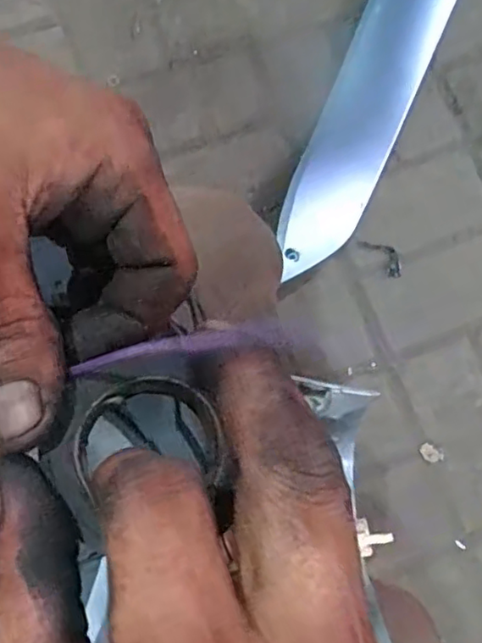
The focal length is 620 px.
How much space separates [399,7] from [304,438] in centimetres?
84.9

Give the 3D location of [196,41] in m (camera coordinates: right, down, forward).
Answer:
(-0.058, -0.363, 0.791)

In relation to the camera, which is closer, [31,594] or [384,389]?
[31,594]

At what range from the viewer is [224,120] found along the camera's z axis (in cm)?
76.6

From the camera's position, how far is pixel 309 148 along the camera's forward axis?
0.75 metres

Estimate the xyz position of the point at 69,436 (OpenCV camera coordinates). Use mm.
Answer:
(-41, 28, 149)

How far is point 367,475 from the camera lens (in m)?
0.70

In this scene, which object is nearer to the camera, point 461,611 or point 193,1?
point 461,611

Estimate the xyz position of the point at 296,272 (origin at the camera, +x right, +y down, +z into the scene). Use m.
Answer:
(0.064, -0.057, 0.720)

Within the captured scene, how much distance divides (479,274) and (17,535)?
71.7 centimetres

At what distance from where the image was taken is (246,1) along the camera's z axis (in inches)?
31.75

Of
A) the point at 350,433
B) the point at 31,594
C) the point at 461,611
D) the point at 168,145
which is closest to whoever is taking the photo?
the point at 31,594

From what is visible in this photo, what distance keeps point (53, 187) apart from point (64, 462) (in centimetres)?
6.5

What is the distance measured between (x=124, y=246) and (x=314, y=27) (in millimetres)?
757

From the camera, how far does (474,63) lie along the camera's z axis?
2.679ft

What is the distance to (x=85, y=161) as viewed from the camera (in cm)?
14.6

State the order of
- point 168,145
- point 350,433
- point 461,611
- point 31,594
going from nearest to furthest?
point 31,594 → point 350,433 → point 461,611 → point 168,145

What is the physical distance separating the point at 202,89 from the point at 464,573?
0.64 meters

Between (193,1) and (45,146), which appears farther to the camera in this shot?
(193,1)

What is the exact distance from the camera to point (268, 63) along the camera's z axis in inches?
30.98

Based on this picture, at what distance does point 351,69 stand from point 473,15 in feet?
0.63

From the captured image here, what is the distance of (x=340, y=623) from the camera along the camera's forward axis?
0.370 feet

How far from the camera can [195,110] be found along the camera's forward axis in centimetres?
76.9
